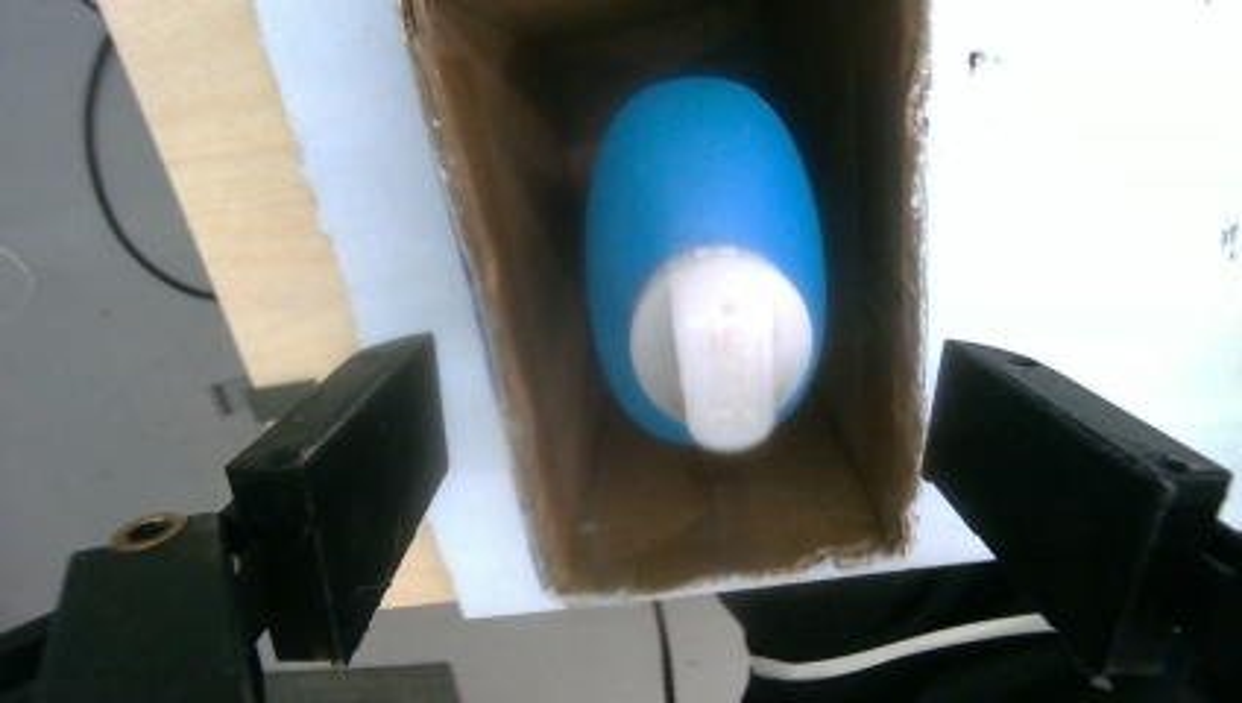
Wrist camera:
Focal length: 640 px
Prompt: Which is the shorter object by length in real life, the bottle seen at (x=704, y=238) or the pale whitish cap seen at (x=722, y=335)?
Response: the pale whitish cap

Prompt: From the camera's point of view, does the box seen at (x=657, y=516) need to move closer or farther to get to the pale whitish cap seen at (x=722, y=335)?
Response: closer

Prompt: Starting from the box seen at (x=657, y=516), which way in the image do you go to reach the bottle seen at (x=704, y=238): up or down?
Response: up

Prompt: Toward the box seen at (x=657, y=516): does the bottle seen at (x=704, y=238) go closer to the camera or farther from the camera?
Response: farther

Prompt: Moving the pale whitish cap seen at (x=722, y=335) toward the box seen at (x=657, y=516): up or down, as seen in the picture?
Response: down

